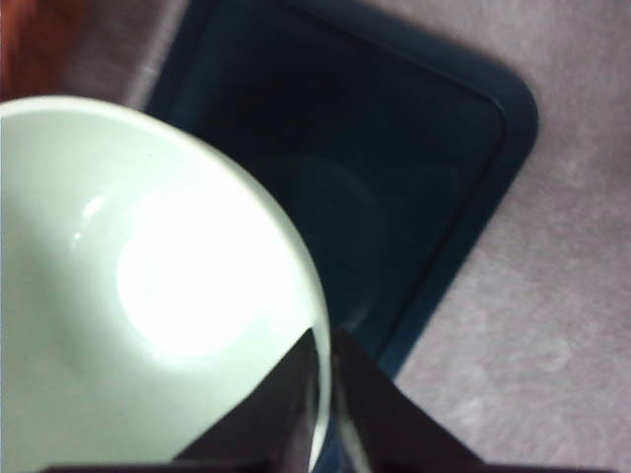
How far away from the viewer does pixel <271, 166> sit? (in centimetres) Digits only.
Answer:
19.9
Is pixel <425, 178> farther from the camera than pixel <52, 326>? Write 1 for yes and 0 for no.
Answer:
1
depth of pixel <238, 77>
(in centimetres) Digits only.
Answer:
19.8
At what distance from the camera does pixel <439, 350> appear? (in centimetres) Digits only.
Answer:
19.4
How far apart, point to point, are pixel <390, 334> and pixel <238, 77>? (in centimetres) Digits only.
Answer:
13.1
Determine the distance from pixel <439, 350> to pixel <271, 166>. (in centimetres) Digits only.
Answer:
10.9
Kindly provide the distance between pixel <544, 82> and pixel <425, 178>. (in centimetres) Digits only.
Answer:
5.8
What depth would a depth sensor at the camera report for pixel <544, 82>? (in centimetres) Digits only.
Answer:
17.5
